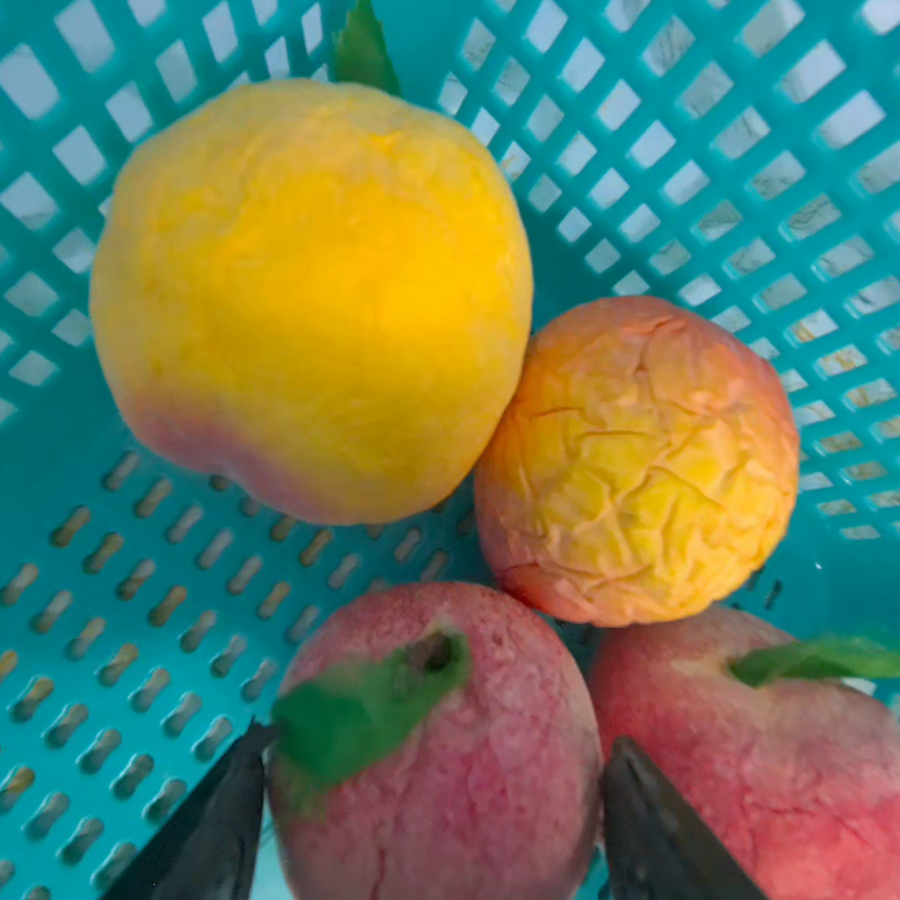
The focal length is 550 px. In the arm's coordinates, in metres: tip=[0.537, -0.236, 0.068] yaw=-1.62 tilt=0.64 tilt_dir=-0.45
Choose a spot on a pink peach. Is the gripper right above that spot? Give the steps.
Pink peach: pixel (430, 810)
Spot straight below the gripper: (424, 766)
Offset right in the picture ≈ -0.002 m
Offset up in the picture ≈ -0.001 m
Picture right, in the arm's axes = (cos(yaw), sin(yaw)) = (cos(-1.62), sin(-1.62)) = (-0.049, -0.999)
Picture up, in the arm's axes = (-sin(yaw), cos(yaw)) = (0.999, -0.049)
Move = offset right · picture right + offset up · picture up = -0.002 · (-0.049, -0.999) + (-0.001) · (0.999, -0.049) = (-0.001, 0.002) m
Goal = tip + move = (0.537, -0.236) + (-0.001, 0.002) = (0.536, -0.234) m
Length of the move = √((-0.001)² + 0.002²) = 0.002 m
Lined up (within 0.02 m)? 0.002 < 0.02, so yes
